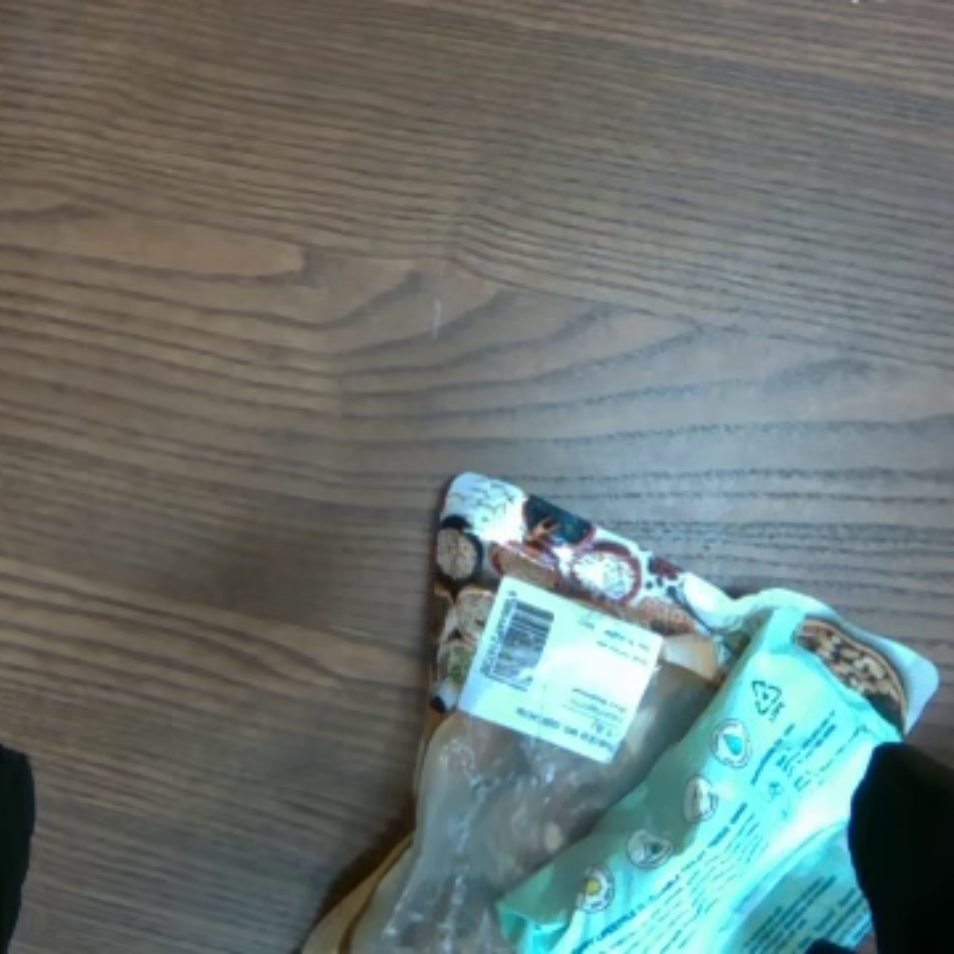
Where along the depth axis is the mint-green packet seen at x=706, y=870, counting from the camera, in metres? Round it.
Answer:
0.22 m
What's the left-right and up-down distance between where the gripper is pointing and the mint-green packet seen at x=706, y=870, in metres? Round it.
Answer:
0.07 m right, 0.11 m down
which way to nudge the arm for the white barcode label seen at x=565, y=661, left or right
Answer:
Right
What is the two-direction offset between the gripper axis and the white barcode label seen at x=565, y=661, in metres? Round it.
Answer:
0.04 m right, 0.08 m down
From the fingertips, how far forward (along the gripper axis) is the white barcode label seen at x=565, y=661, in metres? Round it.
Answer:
0.12 m
